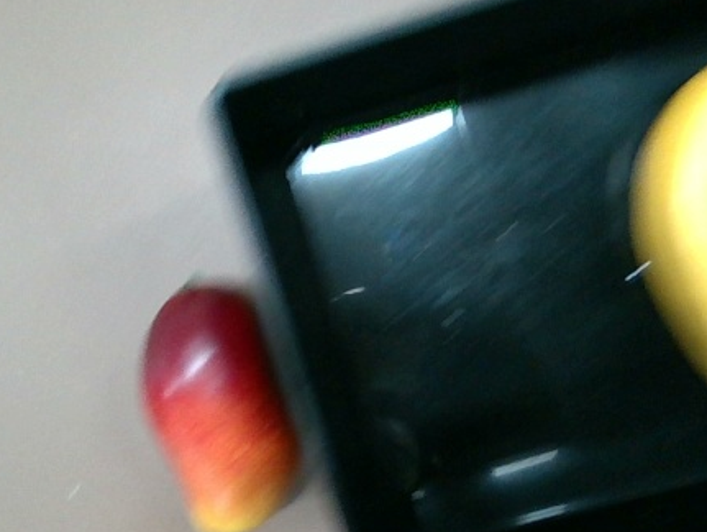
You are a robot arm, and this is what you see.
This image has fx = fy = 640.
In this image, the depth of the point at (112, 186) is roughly 32.2 cm.
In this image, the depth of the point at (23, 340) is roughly 32.9 cm.
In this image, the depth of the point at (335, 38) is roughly 31.2 cm.
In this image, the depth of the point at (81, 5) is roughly 31.7 cm.
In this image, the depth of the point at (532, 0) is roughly 22.3 cm.
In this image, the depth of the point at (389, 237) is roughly 31.5 cm.
